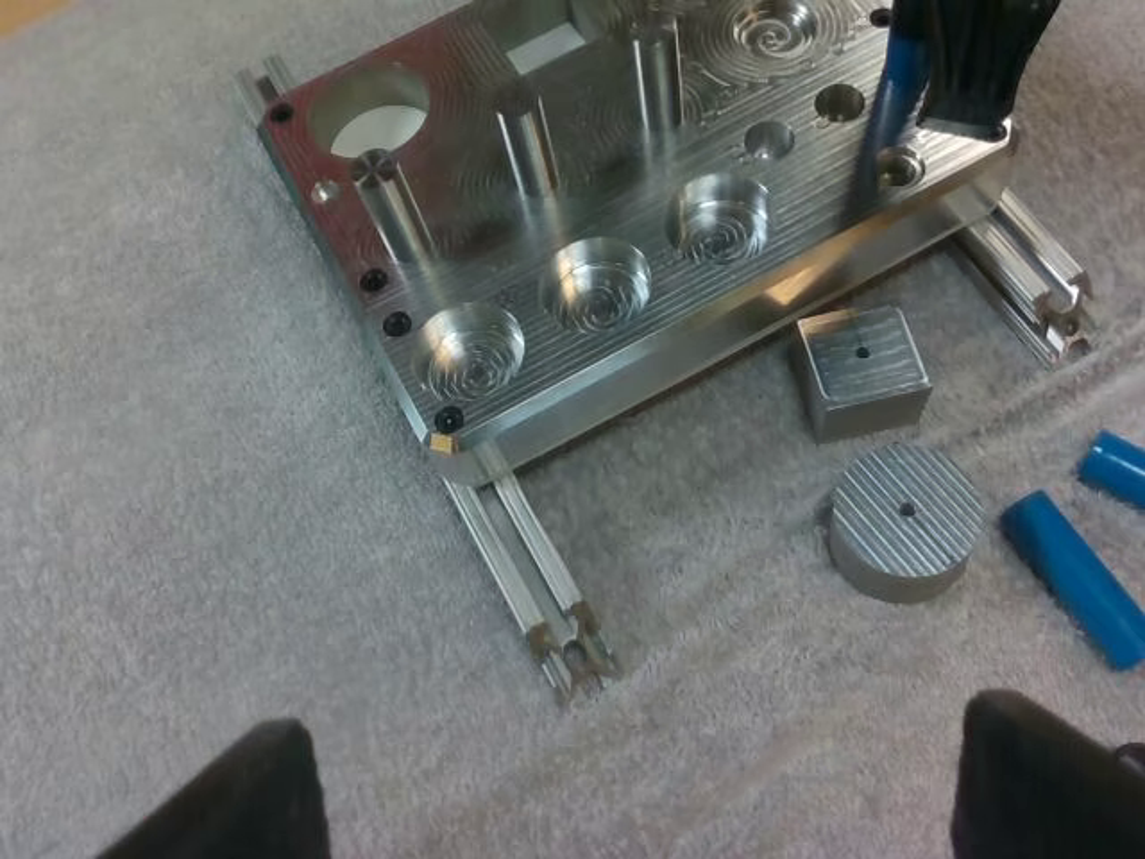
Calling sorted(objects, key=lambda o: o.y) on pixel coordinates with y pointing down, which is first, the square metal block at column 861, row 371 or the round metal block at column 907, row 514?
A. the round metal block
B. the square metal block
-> B
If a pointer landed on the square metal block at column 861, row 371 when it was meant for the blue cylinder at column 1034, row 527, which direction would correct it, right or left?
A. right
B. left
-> A
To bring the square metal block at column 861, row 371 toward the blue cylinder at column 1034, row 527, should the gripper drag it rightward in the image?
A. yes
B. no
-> A
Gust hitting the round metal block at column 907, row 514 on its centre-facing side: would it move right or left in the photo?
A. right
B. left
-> A
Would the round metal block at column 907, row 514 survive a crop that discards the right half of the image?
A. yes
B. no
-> B
